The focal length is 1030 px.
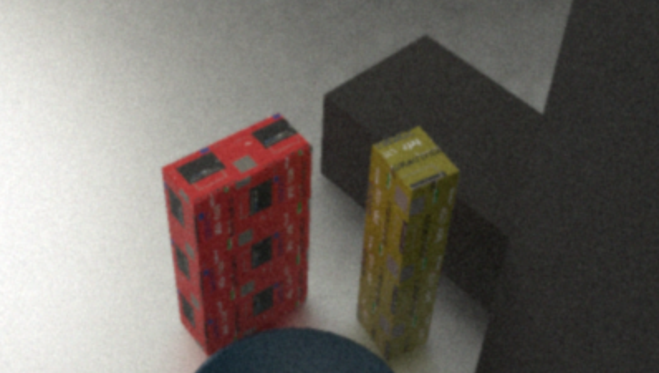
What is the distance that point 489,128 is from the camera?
805mm

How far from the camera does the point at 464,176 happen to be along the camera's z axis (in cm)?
76.9

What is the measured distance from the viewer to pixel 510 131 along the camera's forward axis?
80.3 cm

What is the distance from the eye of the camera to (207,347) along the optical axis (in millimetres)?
751

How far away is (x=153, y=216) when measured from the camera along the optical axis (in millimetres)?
852

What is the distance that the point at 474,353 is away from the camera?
77.1 cm

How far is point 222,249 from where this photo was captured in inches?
26.98

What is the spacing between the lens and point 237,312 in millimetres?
747

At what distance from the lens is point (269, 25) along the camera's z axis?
1.03m
